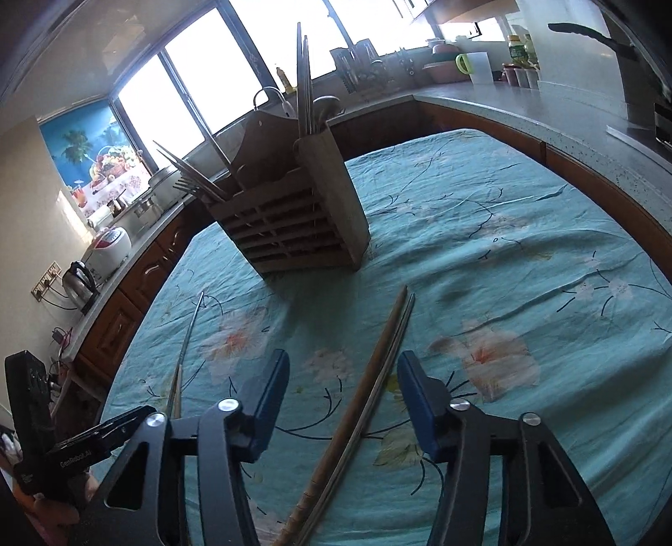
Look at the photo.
i need the depth for the spot at column 320, row 78
Use cm. Round it. Use a full sentence. In this image, the depth of the spot at column 320, row 78 is roughly 126 cm.
Is the spot at column 511, row 285 less than 8 cm from the camera? no
From where this photo was taken, how far away is the spot at column 513, row 143? Use cm. Round it. Use a full sentence. The spot at column 513, row 143 appears at a camera distance of 36 cm.
From this vantage point, how far off is the spot at column 295, row 469? Use cm. Round it. Use a full sentence. The distance between the lens and the spot at column 295, row 469 is 14 cm.
Let me check the distance from the spot at column 511, row 285 to the spot at column 187, row 177. Use cm. Round it. Use a full sentence. The Euclidean distance from the spot at column 511, row 285 to the spot at column 187, row 177 measures 33 cm.
